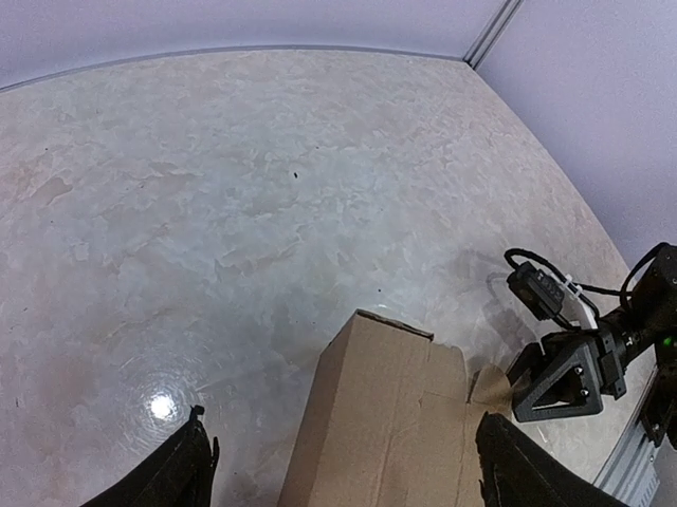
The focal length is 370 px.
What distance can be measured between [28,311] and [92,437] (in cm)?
11.0

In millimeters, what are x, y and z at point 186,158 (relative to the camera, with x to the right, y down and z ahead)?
(-150, -93, 338)

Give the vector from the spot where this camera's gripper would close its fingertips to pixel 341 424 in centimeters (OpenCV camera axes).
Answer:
(-0.1, 3.2, 7.5)

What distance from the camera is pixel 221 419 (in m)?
0.235

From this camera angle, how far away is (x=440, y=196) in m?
0.435

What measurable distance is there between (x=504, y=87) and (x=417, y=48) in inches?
9.19

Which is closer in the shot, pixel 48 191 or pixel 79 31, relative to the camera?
pixel 48 191

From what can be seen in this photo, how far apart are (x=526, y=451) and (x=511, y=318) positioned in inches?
13.40

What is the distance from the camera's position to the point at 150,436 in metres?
0.211

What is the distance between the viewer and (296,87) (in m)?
0.454

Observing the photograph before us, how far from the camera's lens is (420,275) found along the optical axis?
0.361 meters

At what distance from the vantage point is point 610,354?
244mm

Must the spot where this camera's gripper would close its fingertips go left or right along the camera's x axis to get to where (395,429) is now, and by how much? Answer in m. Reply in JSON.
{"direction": "right", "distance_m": 0.027}

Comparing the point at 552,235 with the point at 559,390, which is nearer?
the point at 559,390

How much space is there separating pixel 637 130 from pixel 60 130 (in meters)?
0.883

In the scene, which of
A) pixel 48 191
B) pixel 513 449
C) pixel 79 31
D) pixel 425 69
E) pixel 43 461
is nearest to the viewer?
pixel 513 449

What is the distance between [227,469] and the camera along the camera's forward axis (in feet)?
0.716

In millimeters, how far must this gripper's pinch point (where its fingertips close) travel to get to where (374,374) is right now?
98

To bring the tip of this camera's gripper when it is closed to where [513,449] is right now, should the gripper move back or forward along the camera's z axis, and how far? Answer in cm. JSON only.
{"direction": "back", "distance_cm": 2.2}

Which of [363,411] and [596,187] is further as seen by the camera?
[596,187]

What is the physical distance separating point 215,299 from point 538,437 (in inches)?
13.13

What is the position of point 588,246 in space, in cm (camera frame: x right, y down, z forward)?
(40.5, -1.2, 51.6)

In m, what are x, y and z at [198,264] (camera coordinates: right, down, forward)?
(-0.115, 0.008, 0.289)

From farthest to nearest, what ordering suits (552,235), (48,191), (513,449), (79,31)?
(552,235) > (79,31) > (48,191) > (513,449)

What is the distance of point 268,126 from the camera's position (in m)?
0.397

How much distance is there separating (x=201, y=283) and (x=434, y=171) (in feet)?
1.031

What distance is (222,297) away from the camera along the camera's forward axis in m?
0.282
